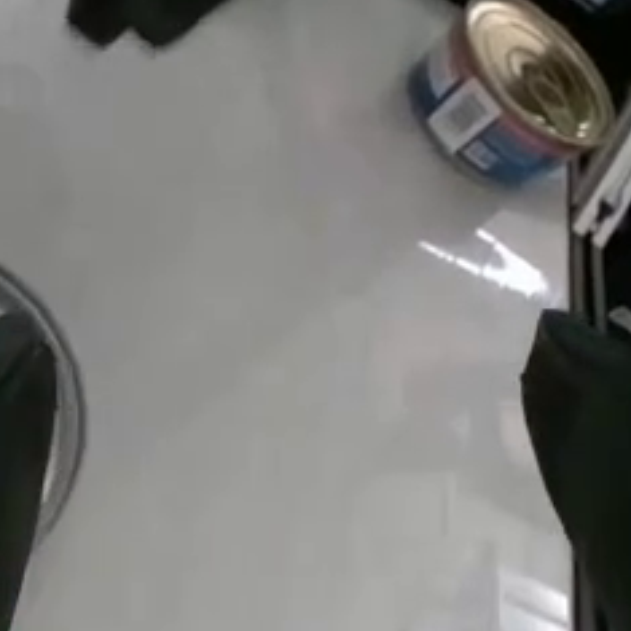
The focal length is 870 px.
[request] In the real world, how wide is the can located at (506, 89)?
[reply] 74 millimeters
[request] Camera distance of the can located at (506, 89)?
[reply] 361 millimeters
